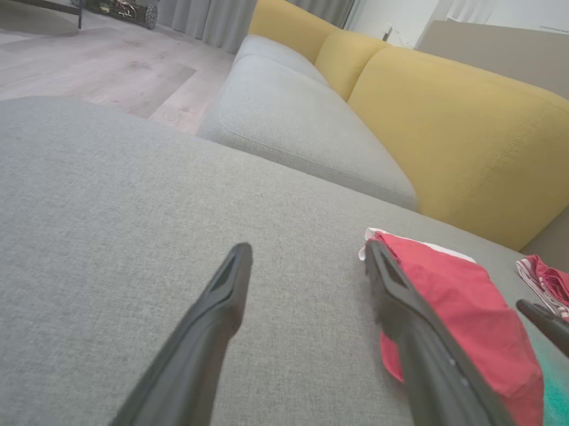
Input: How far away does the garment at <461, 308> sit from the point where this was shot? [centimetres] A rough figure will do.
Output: 22 cm
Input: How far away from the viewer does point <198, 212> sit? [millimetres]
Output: 276 mm
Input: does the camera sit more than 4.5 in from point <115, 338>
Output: yes
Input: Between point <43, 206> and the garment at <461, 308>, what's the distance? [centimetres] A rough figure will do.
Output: 33 cm
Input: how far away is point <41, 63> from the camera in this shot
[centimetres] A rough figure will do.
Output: 131 cm
